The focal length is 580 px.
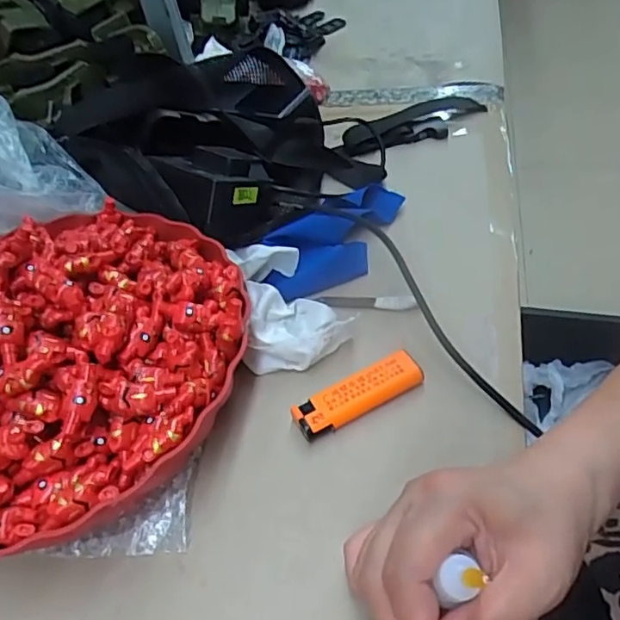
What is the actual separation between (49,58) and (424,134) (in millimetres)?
417

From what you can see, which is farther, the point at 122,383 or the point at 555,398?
the point at 555,398

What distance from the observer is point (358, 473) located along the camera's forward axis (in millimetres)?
322

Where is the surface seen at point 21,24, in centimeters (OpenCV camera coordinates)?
(-33.6, -33.2, 67.9)

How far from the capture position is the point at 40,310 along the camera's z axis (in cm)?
33.1

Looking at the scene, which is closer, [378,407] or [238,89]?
[378,407]

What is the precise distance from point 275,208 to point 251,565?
28.4 cm

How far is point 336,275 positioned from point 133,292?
14.9 centimetres

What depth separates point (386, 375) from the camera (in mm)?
351

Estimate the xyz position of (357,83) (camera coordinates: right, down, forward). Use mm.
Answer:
(55, -261, 674)

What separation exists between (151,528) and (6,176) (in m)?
0.271

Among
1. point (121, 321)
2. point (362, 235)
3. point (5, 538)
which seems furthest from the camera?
point (362, 235)

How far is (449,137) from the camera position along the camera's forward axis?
543mm

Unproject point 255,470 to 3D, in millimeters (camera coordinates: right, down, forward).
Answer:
(-31, 92, 333)

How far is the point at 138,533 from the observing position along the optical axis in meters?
0.312

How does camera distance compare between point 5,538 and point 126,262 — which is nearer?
point 5,538

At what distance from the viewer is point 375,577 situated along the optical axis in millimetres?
237

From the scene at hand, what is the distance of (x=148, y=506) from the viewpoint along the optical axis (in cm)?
31.7

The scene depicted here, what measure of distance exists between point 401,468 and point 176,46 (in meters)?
0.583

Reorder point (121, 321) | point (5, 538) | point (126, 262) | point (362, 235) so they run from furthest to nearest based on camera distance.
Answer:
point (362, 235) > point (126, 262) > point (121, 321) > point (5, 538)

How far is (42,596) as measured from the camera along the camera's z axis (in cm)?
30.2

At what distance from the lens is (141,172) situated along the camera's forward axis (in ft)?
1.447

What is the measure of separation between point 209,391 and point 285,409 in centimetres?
5.9
